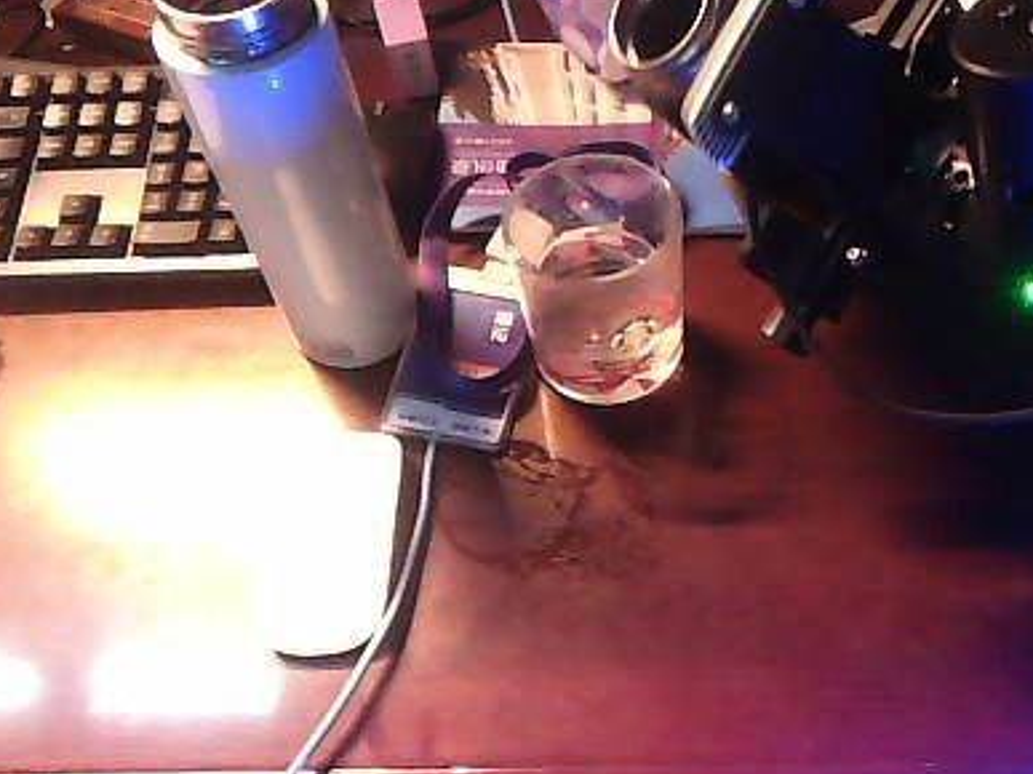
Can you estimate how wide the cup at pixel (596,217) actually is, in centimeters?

approximately 7.1 centimeters

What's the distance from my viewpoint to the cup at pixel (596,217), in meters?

approximately 0.531 meters

